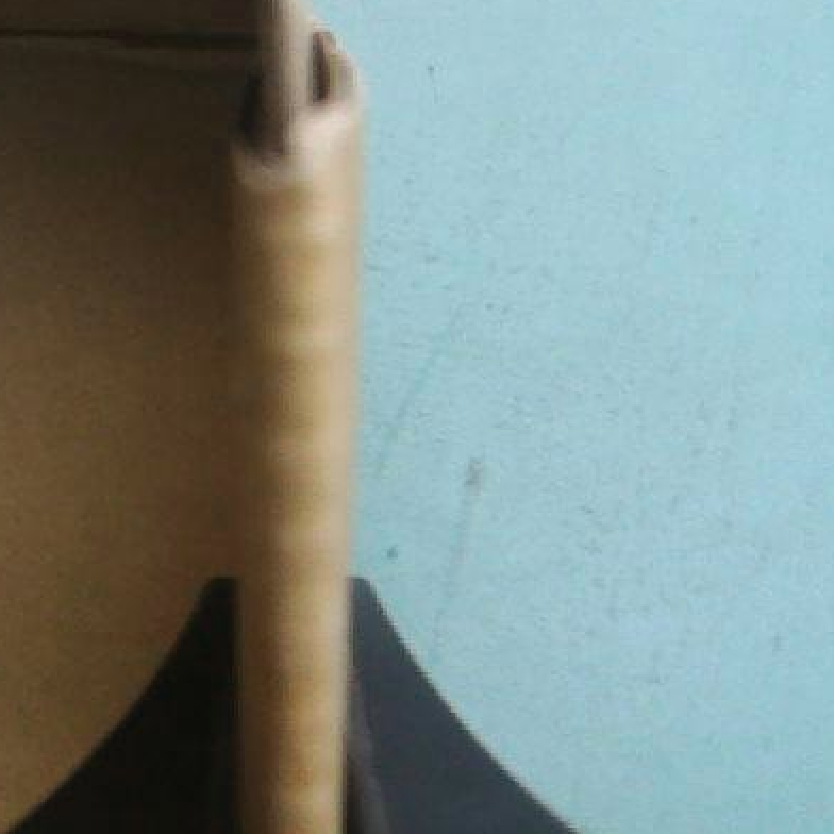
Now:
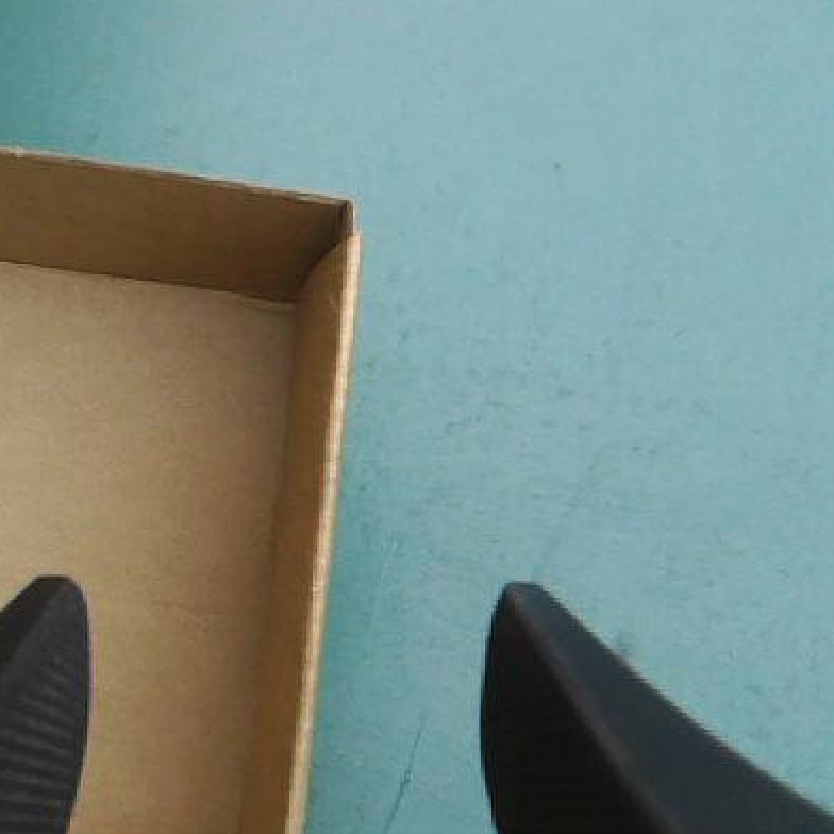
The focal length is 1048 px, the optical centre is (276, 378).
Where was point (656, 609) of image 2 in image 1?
[504, 436]
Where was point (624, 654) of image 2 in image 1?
[476, 472]
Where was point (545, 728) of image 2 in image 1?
on the gripper
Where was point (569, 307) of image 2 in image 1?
[437, 188]
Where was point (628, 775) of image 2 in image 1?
on the gripper
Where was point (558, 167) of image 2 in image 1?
[431, 74]
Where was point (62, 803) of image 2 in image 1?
on the gripper
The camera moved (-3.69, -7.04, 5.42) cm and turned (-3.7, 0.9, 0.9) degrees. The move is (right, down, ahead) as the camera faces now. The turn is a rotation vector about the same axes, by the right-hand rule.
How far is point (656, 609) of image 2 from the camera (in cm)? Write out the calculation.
Match in image 1: (504, 436)
Lens distortion: small
With the camera's turn undone = (504, 436) rotated by (3.7, -0.9, -0.9) degrees = (487, 365)
Disparity in y = 365 - 609 = -244 px
Pixels from centre = 365 - 378 = -13 px
Depth = (focal length × move down - pixels from centre × move ahead) / disparity = (1048 × (-7.04) - (-13) × 5.42) / (-244) = (-7377.92 - (-70.46)) / (-244) = -7307.46 / (-244) = 29.9 cm
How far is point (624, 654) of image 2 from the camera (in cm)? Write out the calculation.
Match in image 1: (476, 472)
Lens distortion: small
With the camera's turn undone = (476, 472) rotated by (3.7, -0.9, -0.9) degrees = (459, 401)
Disparity in y = 401 - 654 = -253 px
Pixels from centre = 401 - 378 = 23 px
Depth = (focal length × move down - pixels from centre × move ahead) / disparity = (1048 × (-7.04) - 23 × 5.42) / (-253) = (-7377.92 - 124.66) / (-253) = -7502.58 / (-253) = 29.7 cm
